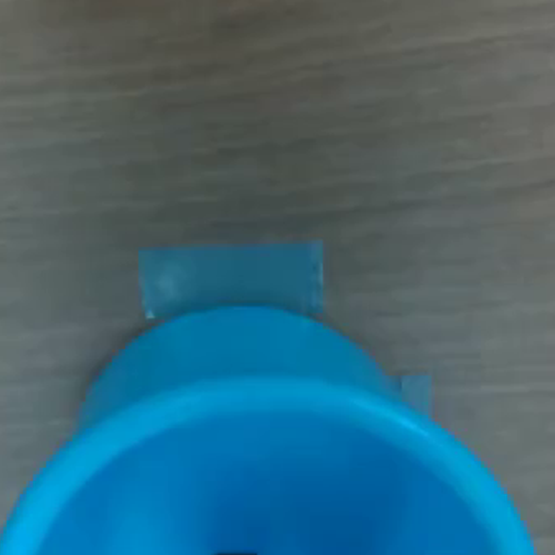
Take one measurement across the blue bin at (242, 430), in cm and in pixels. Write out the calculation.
Physical size ≈ 7.9 cm
Edges: (24, 492), (490, 475)
Apparent size = √((490 − 24)² + (492 − 475)²) = 466 px
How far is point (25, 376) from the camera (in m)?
0.251
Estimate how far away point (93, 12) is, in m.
0.227
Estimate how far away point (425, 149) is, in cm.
23.2
